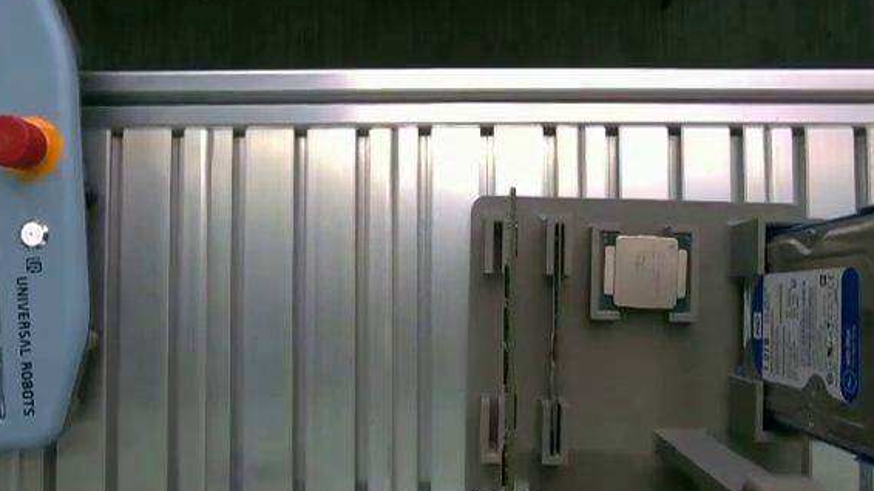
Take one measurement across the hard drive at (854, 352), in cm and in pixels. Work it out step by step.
Actual size ≈ 10.3 cm
Edge pixels: (854, 452), (856, 214)
Apparent size = √((856 - 854)² + (452 - 214)²) = 238 px
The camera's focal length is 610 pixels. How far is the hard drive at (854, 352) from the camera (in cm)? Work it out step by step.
Distance from the camera = focal length × actual size / apparent size = 610 × 10.3 / 238 = 26.4 cm
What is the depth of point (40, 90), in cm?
34.4
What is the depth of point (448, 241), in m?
0.38
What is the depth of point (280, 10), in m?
1.25
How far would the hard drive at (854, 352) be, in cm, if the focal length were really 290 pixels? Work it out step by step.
Distance from the camera = focal length × actual size / apparent size = 290 × 10.3 / 238 = 12.6 cm
